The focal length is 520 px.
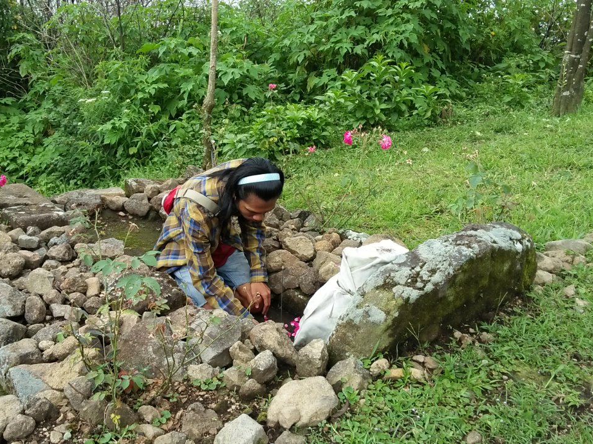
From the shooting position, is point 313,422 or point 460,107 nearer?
point 313,422

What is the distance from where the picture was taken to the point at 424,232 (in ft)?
11.7

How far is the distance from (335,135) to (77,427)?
413 cm

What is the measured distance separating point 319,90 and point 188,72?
170 centimetres

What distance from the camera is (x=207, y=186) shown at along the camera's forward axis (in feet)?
9.51

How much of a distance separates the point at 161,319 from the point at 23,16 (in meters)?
7.82

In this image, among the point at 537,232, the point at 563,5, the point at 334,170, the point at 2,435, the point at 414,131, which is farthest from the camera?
the point at 563,5

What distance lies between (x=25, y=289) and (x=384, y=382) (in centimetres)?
211

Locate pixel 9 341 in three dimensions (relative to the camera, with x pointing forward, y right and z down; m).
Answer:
(2.49, -1.40, 0.59)

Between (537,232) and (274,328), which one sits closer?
(274,328)

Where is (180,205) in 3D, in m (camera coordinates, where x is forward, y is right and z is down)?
(2.97, -0.67, -0.09)

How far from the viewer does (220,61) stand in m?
6.14

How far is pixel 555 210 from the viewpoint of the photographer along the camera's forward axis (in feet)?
12.0

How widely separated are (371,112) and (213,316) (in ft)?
13.3

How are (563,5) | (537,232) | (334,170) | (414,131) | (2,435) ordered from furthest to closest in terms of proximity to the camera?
(563,5), (414,131), (334,170), (537,232), (2,435)

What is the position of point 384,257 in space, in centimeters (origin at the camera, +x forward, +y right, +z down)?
(255, 42, 17)

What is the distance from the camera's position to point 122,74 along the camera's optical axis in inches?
234

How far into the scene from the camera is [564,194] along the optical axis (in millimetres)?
3918

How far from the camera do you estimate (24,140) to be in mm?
6728

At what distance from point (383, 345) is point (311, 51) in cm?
523

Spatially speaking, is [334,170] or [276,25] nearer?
[334,170]

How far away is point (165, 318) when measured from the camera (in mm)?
2426

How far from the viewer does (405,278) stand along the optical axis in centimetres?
231
